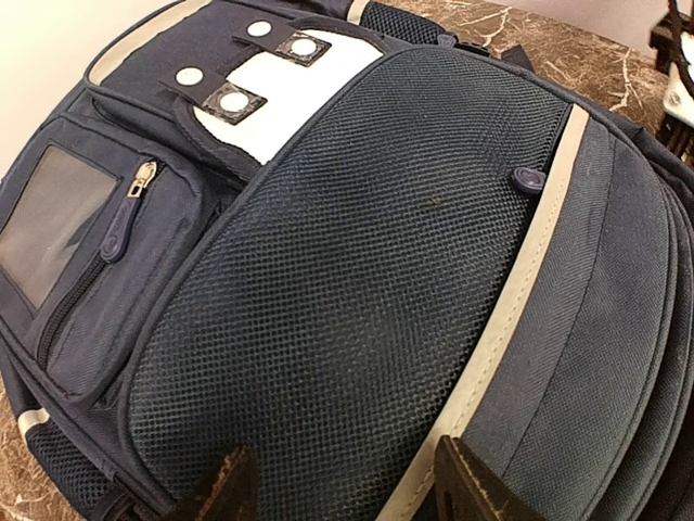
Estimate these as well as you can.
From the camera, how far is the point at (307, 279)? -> About 122 mm.
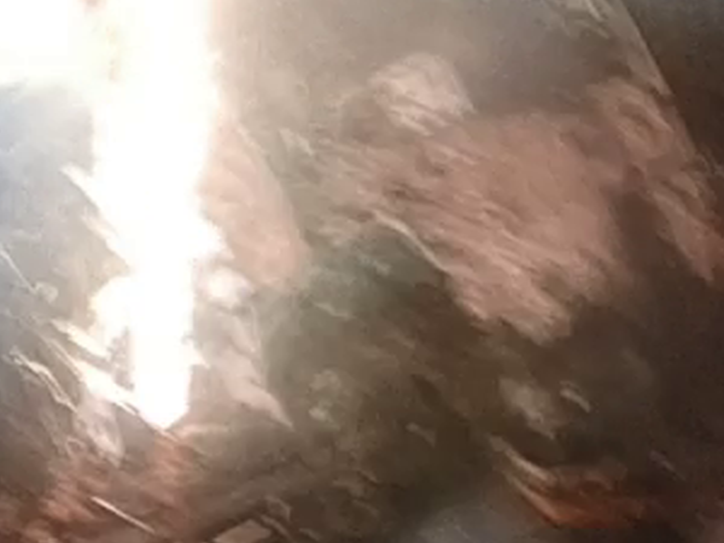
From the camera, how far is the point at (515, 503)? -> About 81 mm.
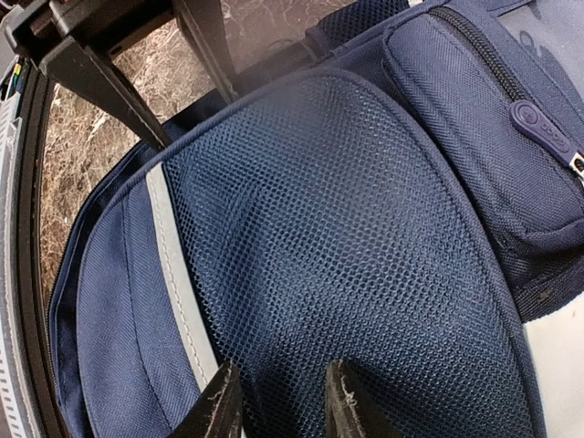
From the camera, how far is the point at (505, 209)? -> About 84 mm.
